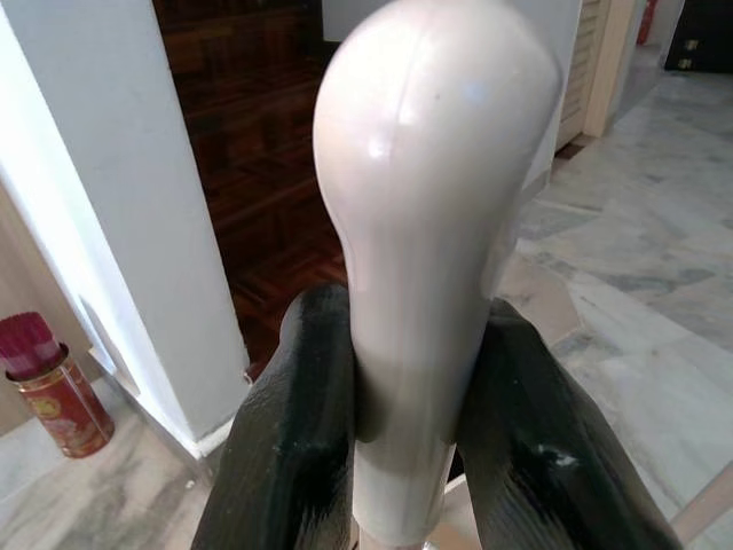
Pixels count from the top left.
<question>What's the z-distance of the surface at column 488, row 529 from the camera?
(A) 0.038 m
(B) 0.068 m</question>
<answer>B</answer>
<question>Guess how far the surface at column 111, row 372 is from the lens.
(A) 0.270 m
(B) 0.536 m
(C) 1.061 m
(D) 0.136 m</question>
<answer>C</answer>
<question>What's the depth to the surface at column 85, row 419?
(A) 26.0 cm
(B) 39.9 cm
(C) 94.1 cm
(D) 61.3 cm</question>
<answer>C</answer>
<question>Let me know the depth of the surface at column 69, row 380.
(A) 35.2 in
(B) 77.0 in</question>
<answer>A</answer>
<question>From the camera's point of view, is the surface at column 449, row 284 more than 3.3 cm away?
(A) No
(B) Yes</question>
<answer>B</answer>
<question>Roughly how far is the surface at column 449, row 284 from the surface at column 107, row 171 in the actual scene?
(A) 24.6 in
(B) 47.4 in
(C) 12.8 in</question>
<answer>A</answer>
